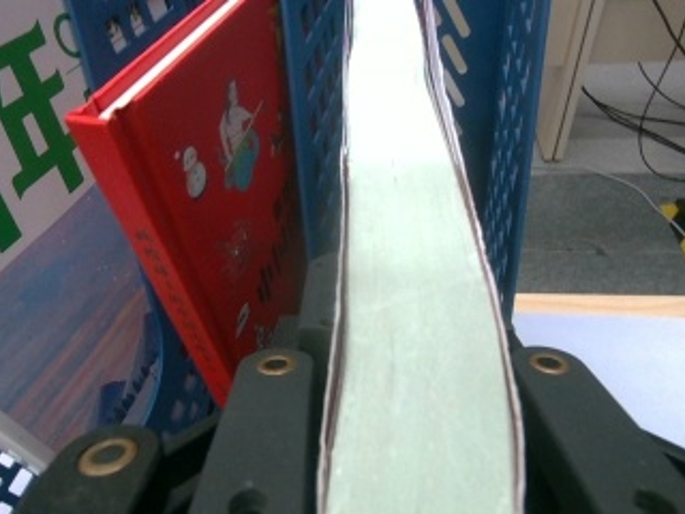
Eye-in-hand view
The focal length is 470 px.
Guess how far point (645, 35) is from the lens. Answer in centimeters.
123.0

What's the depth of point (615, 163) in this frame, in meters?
1.490

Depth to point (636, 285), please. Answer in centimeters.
115.4

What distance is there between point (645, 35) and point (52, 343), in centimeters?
153.3

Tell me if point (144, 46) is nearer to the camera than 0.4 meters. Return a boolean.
true

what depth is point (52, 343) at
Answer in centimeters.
17.3

